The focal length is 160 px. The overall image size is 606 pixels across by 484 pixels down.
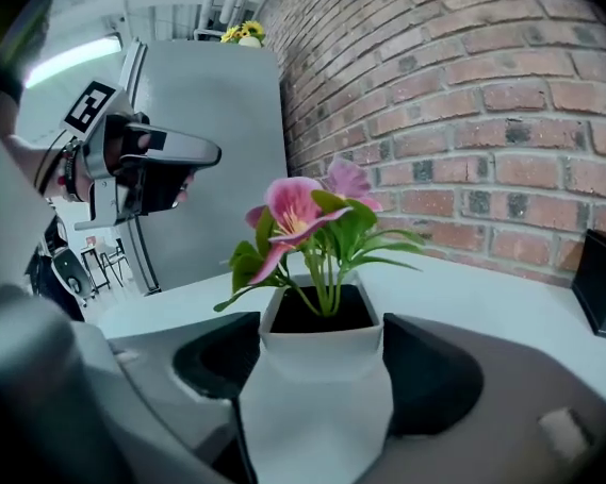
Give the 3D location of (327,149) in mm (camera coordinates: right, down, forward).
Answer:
(72, -285, 446)

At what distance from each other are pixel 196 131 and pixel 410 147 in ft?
1.834

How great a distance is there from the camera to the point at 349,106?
1.077ft

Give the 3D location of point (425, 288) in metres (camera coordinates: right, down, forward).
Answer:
(0.180, 0.072, 0.197)

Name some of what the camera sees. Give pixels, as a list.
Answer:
- small white pot (317, 399)
- flowers (308, 210)

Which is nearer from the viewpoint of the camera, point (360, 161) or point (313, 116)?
point (360, 161)

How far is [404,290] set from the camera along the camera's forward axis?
8.21 inches

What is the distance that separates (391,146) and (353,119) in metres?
0.137

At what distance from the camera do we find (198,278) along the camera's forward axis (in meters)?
0.458

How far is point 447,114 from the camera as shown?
16.5 centimetres

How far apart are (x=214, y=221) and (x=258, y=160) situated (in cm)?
24.3

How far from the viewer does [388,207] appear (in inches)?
13.07

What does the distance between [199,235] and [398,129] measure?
0.577 m

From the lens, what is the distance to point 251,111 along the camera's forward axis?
0.437 metres

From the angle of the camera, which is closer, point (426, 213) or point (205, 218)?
point (426, 213)

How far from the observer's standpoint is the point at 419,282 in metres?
0.215

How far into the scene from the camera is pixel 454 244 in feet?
0.739

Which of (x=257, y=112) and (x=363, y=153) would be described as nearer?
(x=363, y=153)
